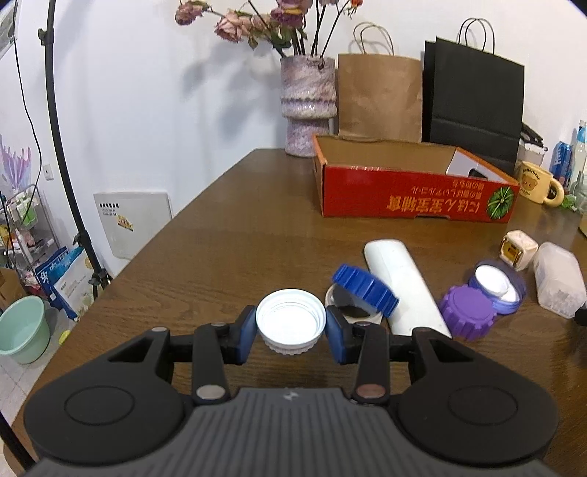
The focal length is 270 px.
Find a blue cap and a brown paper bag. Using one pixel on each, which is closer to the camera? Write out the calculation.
Blue cap: pixel (355, 280), depth ≈ 18.5 cm
Brown paper bag: pixel (380, 88), depth ≈ 53.8 cm
Compare the depths: 18.5 < 53.8
Closer to the camera: blue cap
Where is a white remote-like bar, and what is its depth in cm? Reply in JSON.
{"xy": [390, 262], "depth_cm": 24.2}
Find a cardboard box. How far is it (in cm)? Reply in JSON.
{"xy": [363, 178], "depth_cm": 32.2}
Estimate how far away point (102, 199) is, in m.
0.938
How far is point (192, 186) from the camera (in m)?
0.847
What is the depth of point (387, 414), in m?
0.050
